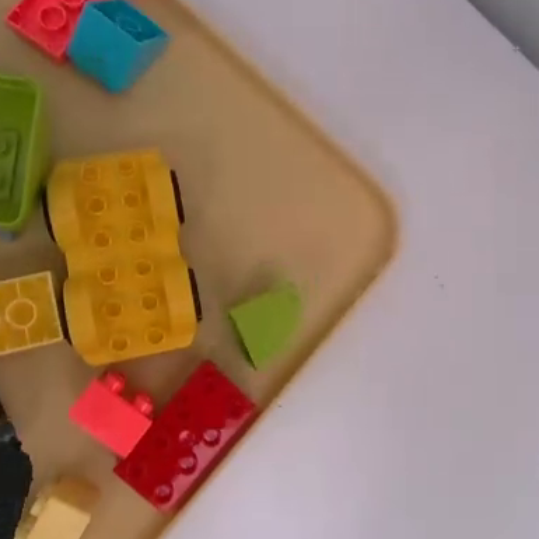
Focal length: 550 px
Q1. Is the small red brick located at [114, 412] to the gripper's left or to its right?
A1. left

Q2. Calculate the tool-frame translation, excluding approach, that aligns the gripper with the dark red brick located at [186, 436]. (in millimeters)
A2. 45 to the left, 114 down

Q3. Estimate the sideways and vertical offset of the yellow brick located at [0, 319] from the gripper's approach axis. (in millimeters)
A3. 126 to the left, 60 down

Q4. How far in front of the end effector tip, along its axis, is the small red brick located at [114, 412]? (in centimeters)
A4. 11.3

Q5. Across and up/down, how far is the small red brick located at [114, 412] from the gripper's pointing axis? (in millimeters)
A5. 74 to the left, 93 down

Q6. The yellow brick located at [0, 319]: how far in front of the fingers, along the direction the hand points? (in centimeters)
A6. 13.5

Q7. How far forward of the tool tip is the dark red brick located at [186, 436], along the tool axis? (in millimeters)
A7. 120

